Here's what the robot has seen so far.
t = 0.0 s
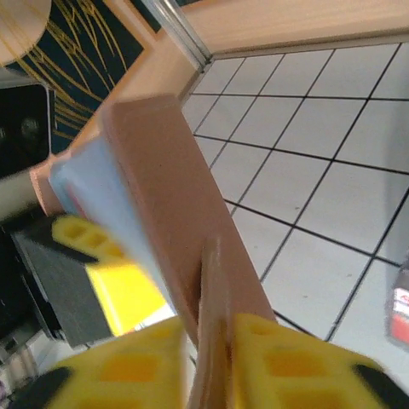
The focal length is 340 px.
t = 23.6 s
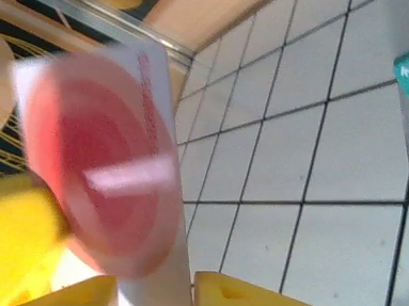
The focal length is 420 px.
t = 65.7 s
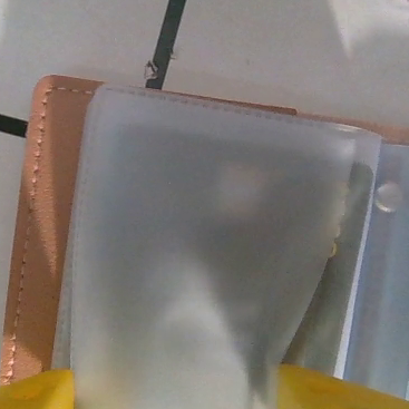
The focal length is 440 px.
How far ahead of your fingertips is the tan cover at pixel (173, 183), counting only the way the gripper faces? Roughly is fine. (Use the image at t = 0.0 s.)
2 centimetres

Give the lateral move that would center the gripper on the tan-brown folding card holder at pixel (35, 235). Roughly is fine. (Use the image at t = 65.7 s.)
left by 3 centimetres

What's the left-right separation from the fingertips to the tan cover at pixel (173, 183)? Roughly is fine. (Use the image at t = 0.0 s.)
left by 1 centimetre

